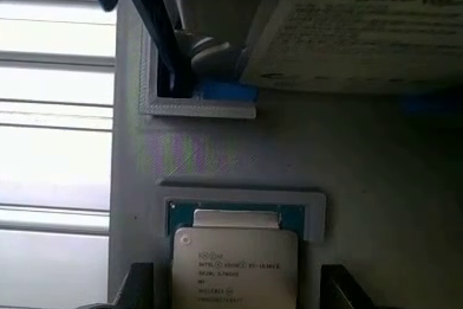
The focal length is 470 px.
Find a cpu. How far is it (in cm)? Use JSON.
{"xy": [235, 284], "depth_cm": 15.1}
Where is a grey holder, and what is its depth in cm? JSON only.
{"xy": [213, 154], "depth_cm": 16.4}
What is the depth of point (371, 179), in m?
0.16
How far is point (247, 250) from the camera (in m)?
0.15
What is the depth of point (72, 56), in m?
0.17
